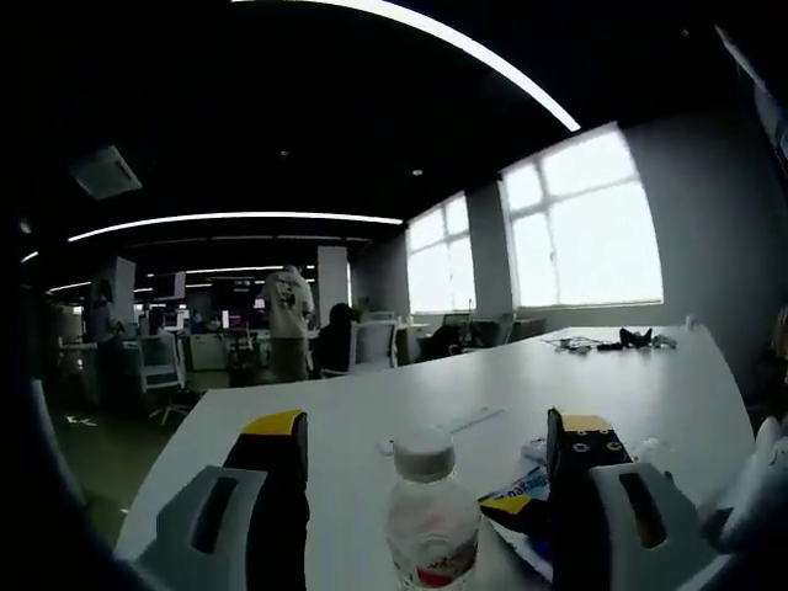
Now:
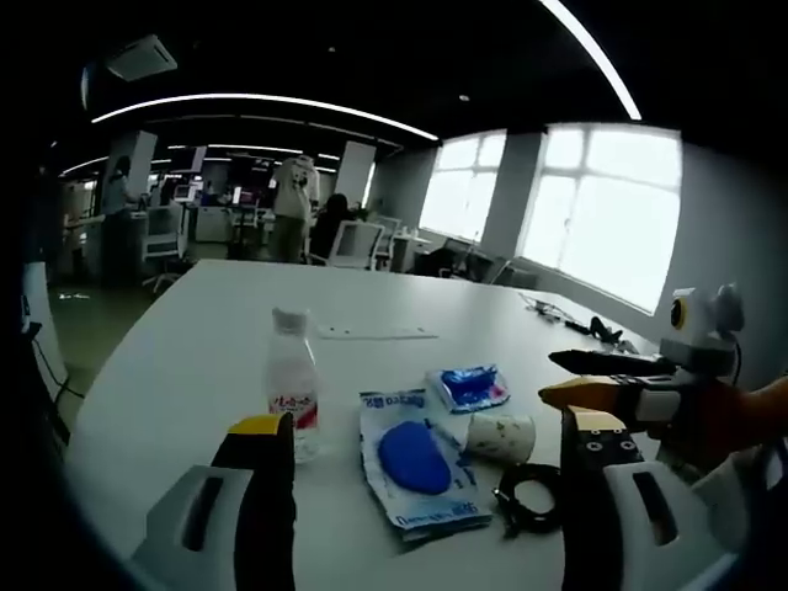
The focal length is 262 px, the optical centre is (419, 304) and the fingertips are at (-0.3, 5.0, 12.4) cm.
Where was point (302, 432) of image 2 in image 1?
[462, 577]
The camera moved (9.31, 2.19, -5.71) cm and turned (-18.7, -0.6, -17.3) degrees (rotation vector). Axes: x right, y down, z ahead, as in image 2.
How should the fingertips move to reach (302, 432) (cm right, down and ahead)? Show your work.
Same point in image 1: (462, 577)
Lens distortion: too large to triangulate
Depth ~ 20.7 cm
Right of the camera ~ -11.1 cm
Down from the camera ~ 12.1 cm
Offset = (right, down, depth) - fingertips = (-11.1, 12.1, 20.7) - (-0.3, 5.0, 12.4) = (-10.8, 7.1, 8.3) cm
Would closing now pinch that exact spot? no
